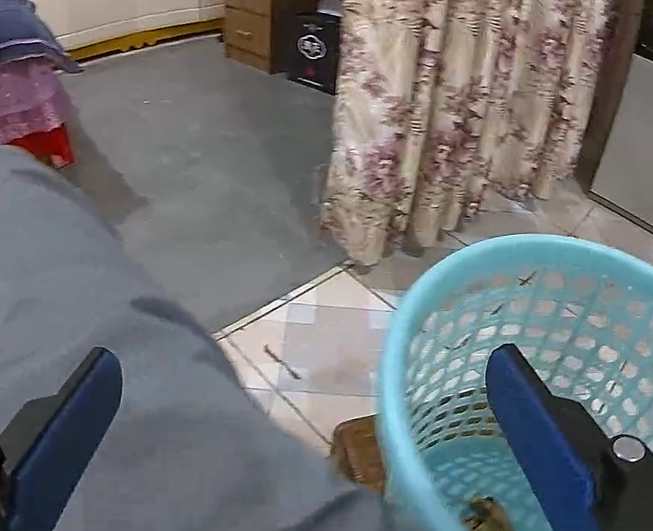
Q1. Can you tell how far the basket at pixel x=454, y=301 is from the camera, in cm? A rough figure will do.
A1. Approximately 29 cm.

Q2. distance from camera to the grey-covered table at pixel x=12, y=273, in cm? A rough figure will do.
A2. Close to 24 cm.

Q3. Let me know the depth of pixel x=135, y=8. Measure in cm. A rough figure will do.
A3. Depth: 213 cm.

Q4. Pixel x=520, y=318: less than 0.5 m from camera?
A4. yes

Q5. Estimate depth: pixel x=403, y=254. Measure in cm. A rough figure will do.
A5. Roughly 107 cm.

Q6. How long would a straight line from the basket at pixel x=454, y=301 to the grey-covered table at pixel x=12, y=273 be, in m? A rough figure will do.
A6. Close to 0.28 m.

